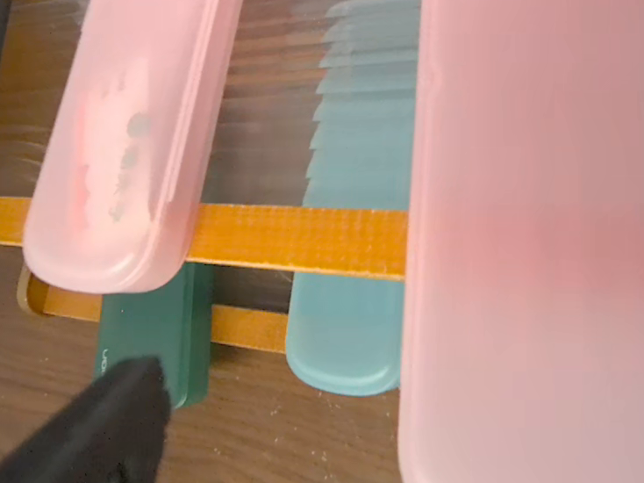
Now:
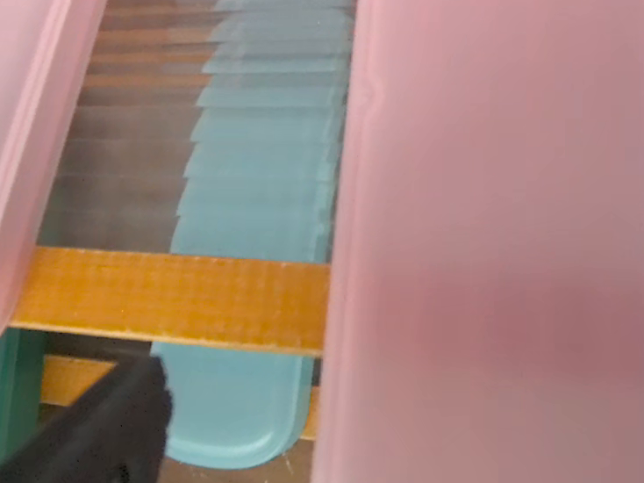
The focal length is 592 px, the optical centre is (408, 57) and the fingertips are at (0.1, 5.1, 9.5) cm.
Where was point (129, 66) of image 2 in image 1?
[260, 66]
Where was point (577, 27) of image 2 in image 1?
[593, 11]
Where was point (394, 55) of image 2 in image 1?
[449, 47]
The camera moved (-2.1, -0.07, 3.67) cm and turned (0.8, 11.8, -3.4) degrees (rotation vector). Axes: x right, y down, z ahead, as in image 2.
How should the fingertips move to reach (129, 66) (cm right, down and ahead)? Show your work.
Same point in image 1: (260, 66)
Lens distortion: small, but non-square pixels can throw off triangulation
Estimated depth ≈ 17.5 cm
Right of the camera = (x − centre x) × depth / focal length = (129 − 408) × 17.5 / 592 = -8.2 cm
Down from the camera = (y − centre y) × depth / focal length = (66 − 57) × 17.5 / 592 = 0.3 cm
Offset = (right, down, depth) − fingertips = (-8.2, 0.3, 17.5) − (0.1, 5.1, 9.5) = (-8.3, -4.8, 8.0) cm
Would closing now pinch that exact spot? no
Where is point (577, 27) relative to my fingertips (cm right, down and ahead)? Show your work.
Same point in image 1: (593, 11)
Lens distortion: small
Without the rotation = (593, 11) rotated by (-0.8, -11.8, 3.4) degrees = (468, 28)
Disparity in x = 468 − 577 = -109 px
Pixels from centre = 468 − 408 = 60 px
Depth = (focal length × move right − pixels from centre × move ahead) / disparity = (592 × (-2.1) − 60 × 3.67) / (-109) = (-1243.2 − 220.2) / (-109) = -1463.4 / (-109) = 13.4 cm
Right of the camera = (x − centre x) × depth / focal length = (577 − 408) × 13.4 / 592 = 3.8 cm
Down from the camera = (y − centre y) × depth / focal length = (27 − 57) × 13.4 / 592 = -0.7 cm
Offset = (right, down, depth) − fingertips = (3.8, -0.7, 13.4) − (0.1, 5.1, 9.5) = (3.7, -5.8, 3.9) cm
Would closing now pinch that exact spot? no
